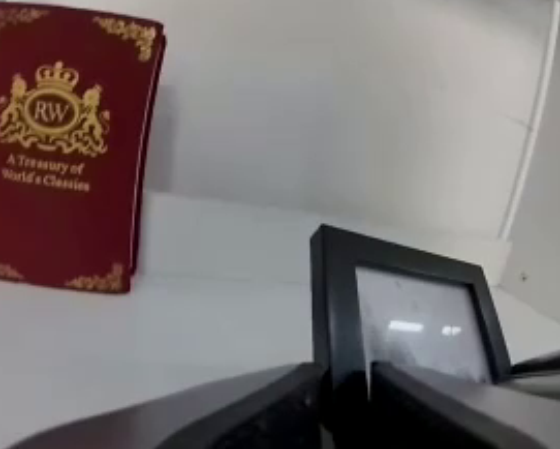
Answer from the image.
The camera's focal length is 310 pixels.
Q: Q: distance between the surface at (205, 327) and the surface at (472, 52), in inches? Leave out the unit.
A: 18.8
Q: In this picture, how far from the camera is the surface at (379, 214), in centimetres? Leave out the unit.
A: 40.0
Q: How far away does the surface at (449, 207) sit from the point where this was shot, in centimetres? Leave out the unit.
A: 41.4
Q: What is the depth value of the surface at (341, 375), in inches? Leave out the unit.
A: 4.2
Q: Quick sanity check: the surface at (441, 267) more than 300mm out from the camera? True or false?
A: False
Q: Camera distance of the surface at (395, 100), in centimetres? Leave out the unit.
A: 36.2
